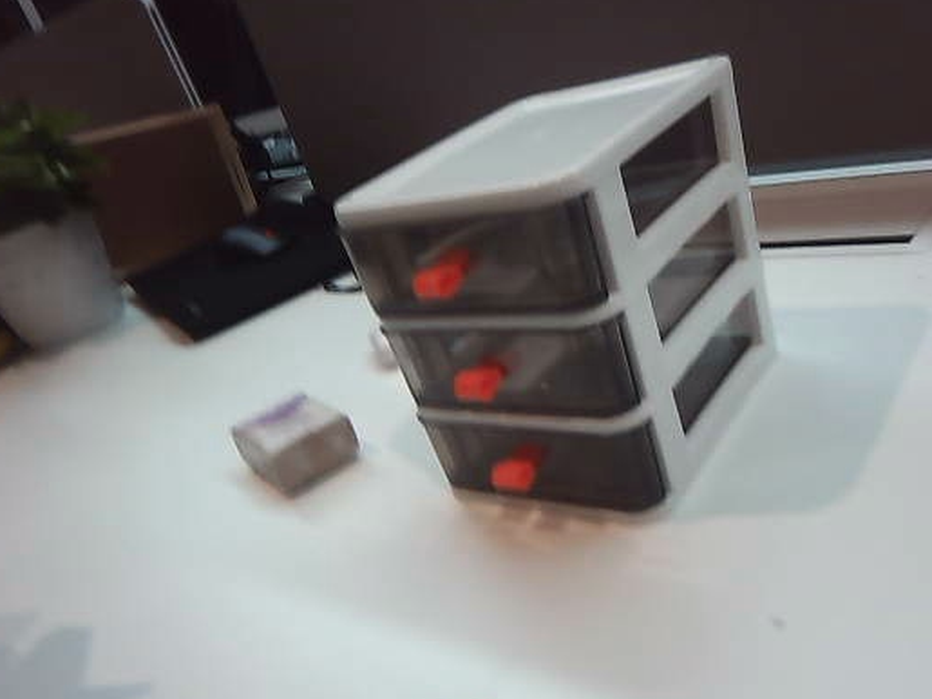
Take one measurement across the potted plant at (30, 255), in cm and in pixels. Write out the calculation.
Actual span ≈ 26.6 cm
Endpoints: (3, 102), (47, 344)
Apparent span = √((47 - 3)² + (344 - 102)²) = 246 px
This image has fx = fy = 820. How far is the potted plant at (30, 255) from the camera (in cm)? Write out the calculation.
Depth = focal length · actual span / apparent span = 820 · 26.6 / 246 = 88.7 cm
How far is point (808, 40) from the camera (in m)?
0.623
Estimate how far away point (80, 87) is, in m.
1.239
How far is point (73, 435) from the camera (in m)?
0.695
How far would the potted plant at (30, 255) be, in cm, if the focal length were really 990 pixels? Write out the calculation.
Depth = focal length · actual span / apparent span = 990 · 26.6 / 246 = 107.0 cm
